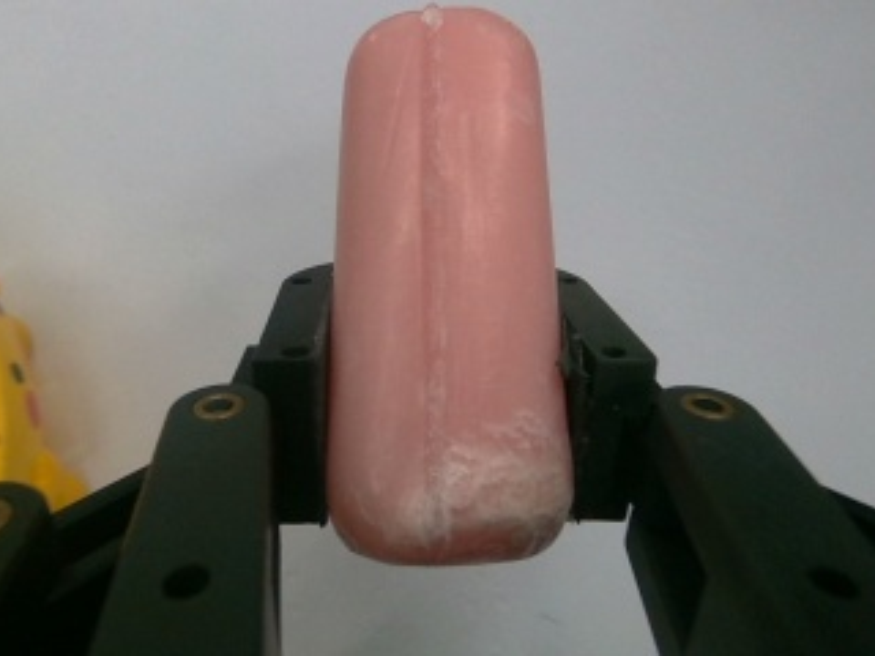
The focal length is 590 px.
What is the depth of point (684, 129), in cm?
25.2
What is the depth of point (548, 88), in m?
0.26
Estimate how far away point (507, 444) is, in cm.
7.9
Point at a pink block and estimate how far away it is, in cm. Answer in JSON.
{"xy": [449, 460], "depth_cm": 7.8}
